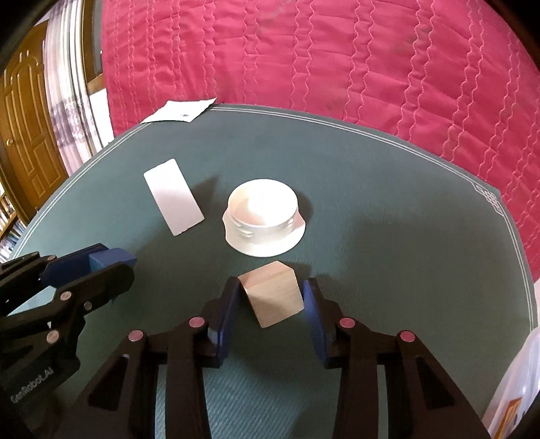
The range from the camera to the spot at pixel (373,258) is 0.144 meters.
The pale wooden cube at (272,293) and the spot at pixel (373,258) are 0.084 meters apart.
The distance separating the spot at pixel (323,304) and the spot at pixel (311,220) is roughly 0.089 meters.
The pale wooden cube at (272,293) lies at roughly 0.113 meters from the camera.
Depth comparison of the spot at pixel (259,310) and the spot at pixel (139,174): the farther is the spot at pixel (139,174).
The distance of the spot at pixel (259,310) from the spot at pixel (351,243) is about 0.088 meters.
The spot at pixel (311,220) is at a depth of 0.169 meters.
